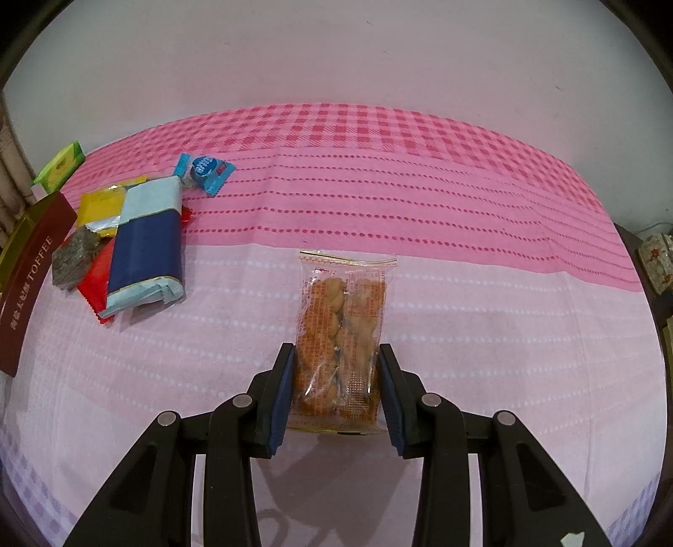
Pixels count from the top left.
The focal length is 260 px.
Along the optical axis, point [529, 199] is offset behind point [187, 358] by 78 millimetres.
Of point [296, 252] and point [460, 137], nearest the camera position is point [296, 252].
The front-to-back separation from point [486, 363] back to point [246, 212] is 61 millimetres.
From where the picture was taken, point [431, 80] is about 254 millimetres away.
